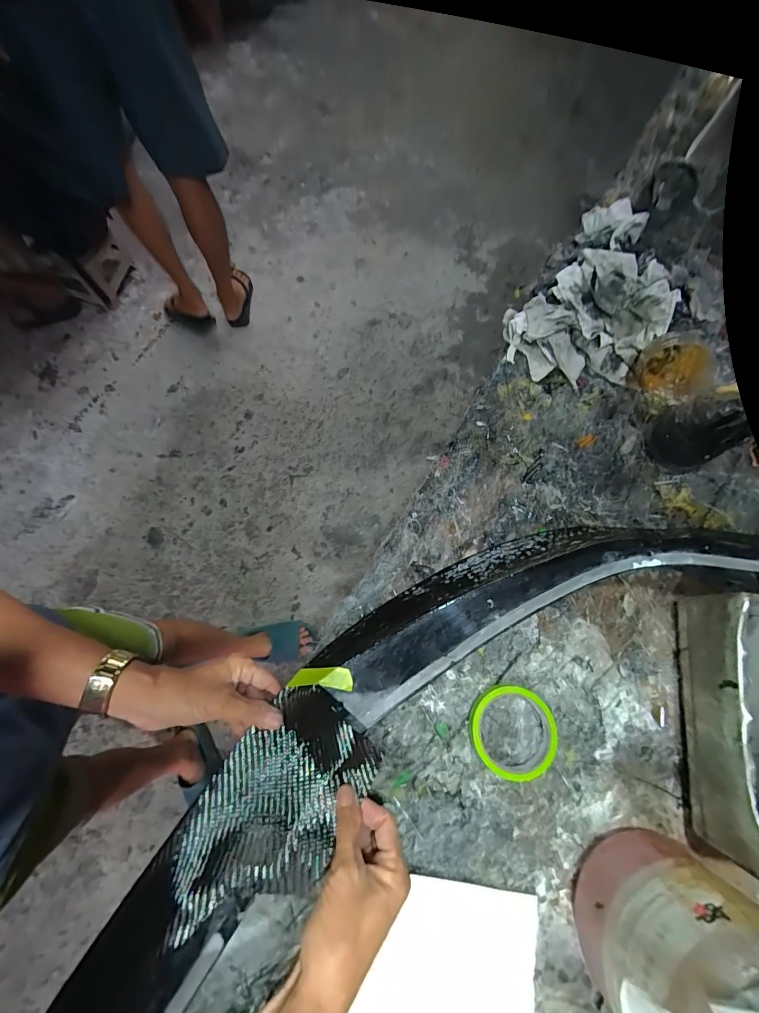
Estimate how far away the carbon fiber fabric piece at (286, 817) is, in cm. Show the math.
Edge pixels: (343, 705), (172, 950)
True size ≈ 26.0 cm
Size in pixels = √((343 − 172)² + (950 − 705)²) = 299 px
Focal length ≈ 380 px
Distance from the camera = focal length × true size ÷ size in pixels = 380 × 26.0 ÷ 299 = 33.0 cm
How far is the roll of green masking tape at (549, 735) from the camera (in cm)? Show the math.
Edge pixels: (512, 685), (512, 782)
True size ≈ 10.9 cm
Size in pixels = 782 − 685 = 97 px
Distance from the camera = focal length × true size ÷ size in pixels = 380 × 10.9 ÷ 97 = 42.7 cm
